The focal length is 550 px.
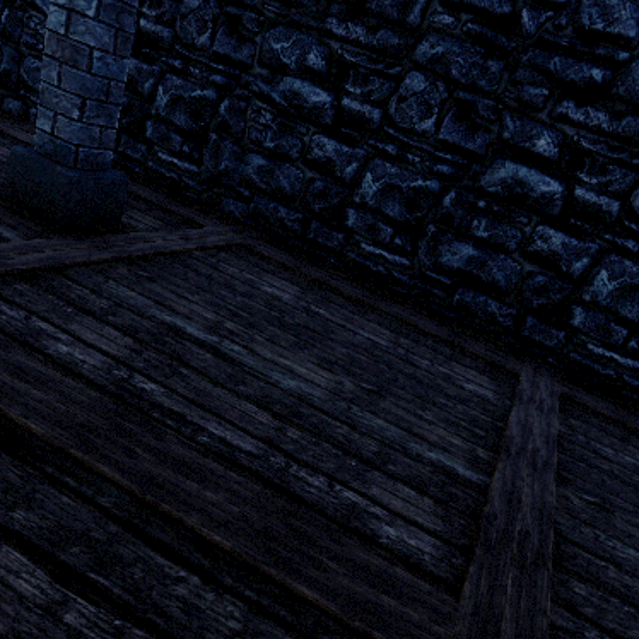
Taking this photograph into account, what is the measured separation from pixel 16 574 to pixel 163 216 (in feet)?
12.9

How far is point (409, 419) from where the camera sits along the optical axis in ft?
9.60

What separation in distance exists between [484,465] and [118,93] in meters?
3.41

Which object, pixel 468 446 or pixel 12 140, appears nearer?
pixel 468 446

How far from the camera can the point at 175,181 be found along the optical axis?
5881 millimetres

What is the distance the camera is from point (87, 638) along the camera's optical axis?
1357 millimetres

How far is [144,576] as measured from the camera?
5.12 ft

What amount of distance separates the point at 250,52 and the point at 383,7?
1320 mm

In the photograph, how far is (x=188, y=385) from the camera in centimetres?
257

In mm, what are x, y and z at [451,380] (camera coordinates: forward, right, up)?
(3652, 918, -422)

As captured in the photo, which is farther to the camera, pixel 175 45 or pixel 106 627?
pixel 175 45

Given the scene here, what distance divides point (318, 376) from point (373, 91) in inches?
122

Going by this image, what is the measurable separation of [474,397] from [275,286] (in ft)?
5.68

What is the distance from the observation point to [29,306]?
2.81 metres

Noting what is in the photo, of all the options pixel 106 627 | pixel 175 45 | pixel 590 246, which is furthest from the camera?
pixel 175 45

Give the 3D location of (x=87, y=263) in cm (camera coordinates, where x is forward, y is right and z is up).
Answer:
(349, -138, 32)

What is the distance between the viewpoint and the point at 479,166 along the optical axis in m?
4.72

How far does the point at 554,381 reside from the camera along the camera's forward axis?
4219 millimetres

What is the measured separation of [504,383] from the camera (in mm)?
3936

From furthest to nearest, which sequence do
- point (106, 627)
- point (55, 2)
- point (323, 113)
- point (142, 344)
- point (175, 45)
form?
point (175, 45) > point (323, 113) > point (55, 2) > point (142, 344) > point (106, 627)

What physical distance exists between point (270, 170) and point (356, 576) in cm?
436

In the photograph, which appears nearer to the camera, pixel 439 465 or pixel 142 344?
pixel 439 465

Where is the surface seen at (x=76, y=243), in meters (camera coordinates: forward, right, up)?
(3.67, -1.52, 0.47)
